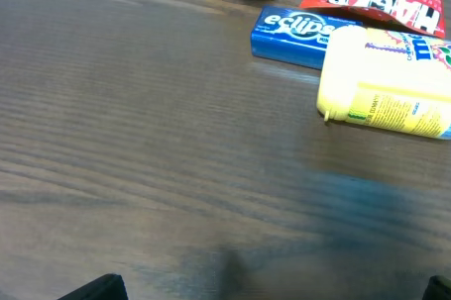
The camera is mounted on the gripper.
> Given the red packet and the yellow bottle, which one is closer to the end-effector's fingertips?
The yellow bottle
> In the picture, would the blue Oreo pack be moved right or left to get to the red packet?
Right
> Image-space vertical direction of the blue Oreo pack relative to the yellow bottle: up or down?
Up
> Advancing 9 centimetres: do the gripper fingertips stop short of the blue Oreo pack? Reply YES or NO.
YES
